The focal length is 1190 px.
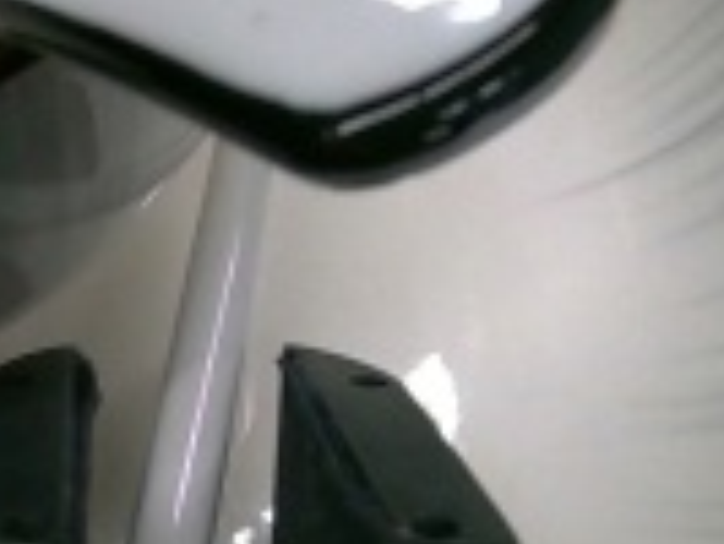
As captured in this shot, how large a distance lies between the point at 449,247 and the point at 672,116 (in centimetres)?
2.7

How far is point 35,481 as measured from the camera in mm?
76

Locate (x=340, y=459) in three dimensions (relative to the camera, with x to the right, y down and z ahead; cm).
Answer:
(-0.2, 1.3, 8.4)

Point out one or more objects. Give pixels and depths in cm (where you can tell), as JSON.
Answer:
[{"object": "thin white chopstick", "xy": [187, 519]}, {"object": "striped ceramic plate", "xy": [672, 274], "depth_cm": 13.7}]

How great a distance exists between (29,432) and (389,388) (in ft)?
0.091

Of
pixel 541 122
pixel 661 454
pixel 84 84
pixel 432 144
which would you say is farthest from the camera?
pixel 541 122

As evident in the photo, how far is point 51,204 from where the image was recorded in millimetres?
81

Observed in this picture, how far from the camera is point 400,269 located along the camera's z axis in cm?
13.9

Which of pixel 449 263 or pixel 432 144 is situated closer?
pixel 432 144

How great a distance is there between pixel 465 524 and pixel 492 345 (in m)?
0.061

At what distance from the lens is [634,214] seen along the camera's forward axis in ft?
0.465

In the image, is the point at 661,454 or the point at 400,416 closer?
the point at 400,416

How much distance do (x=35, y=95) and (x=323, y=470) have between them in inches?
1.34

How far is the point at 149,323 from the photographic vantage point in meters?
0.132

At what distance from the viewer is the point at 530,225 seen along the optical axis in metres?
0.143

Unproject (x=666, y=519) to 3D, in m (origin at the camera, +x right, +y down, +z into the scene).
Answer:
(0.028, 0.024, 0.121)

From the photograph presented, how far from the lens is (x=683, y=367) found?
13.0 centimetres

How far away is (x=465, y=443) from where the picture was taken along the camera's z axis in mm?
129
